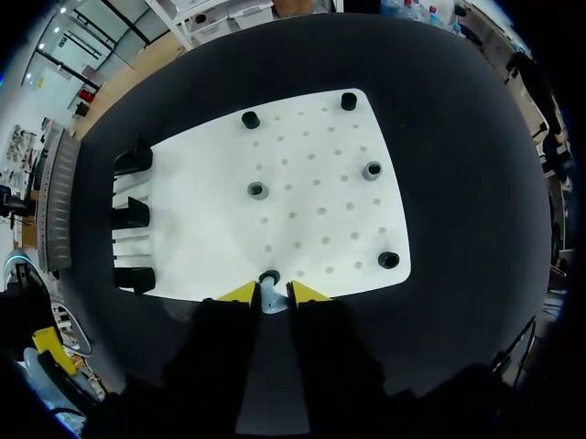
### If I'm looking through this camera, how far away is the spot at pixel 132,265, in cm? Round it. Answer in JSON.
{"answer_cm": 16}

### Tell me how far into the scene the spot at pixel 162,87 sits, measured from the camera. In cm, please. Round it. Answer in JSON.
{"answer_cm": 19}

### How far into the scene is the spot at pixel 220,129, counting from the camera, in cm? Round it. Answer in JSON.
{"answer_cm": 15}

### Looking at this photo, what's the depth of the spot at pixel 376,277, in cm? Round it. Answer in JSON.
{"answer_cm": 12}

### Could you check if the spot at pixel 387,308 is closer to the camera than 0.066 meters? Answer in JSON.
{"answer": false}

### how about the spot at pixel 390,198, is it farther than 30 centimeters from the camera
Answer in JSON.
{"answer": false}

